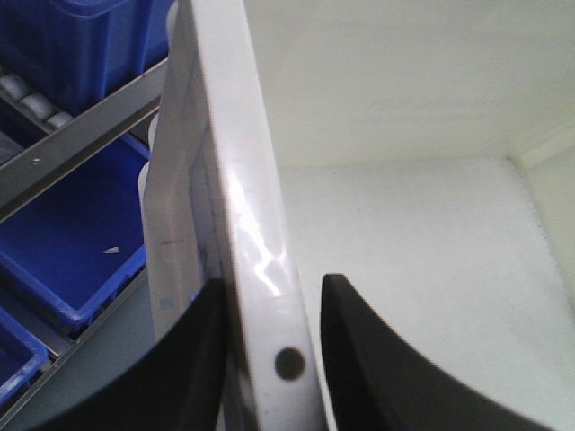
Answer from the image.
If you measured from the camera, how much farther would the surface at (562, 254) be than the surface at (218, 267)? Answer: 0.304 m
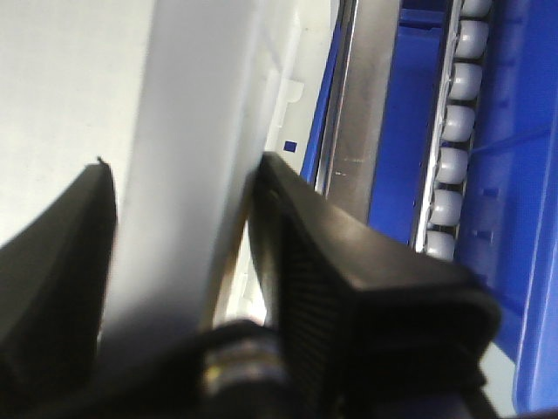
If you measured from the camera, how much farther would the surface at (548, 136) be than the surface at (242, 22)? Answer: 0.154 m
